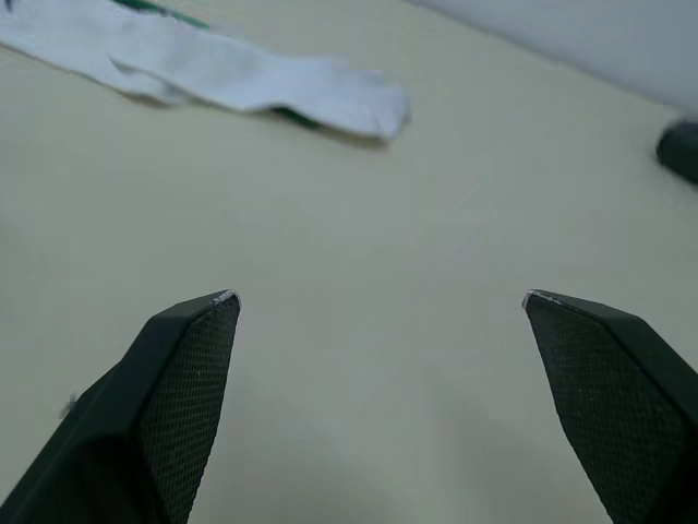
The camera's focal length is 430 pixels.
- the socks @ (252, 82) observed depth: 0.335 m
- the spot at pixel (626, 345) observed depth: 0.068 m
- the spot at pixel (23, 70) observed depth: 0.292 m
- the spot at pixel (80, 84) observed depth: 0.294 m
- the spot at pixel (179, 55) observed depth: 0.320 m
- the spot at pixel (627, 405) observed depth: 0.066 m
